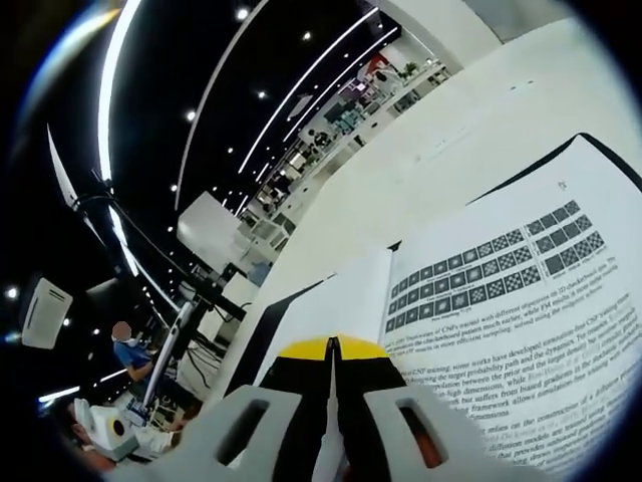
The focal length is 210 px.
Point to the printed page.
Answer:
[523, 300]

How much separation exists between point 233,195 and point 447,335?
19.260 ft

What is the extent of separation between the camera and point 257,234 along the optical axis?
3258mm

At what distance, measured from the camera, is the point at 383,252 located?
0.618 feet

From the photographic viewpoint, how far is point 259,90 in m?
3.192

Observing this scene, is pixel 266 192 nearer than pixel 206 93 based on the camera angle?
No

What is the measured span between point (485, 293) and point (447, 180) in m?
0.144

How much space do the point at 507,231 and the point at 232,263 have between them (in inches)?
178.90

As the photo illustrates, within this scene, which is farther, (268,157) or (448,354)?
(268,157)

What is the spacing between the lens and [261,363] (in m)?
0.243

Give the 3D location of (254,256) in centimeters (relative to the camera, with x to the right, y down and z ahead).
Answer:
(-141.4, 19.8, 382.8)

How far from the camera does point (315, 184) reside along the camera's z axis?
8.232 feet

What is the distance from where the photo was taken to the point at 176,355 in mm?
305

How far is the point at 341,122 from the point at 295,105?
4.894ft

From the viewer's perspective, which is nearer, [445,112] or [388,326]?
[388,326]

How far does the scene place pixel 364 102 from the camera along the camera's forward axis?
138.13 inches

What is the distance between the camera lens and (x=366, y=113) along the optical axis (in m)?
2.650

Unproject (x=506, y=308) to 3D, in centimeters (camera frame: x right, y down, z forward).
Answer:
(7.8, 2.8, 6.6)
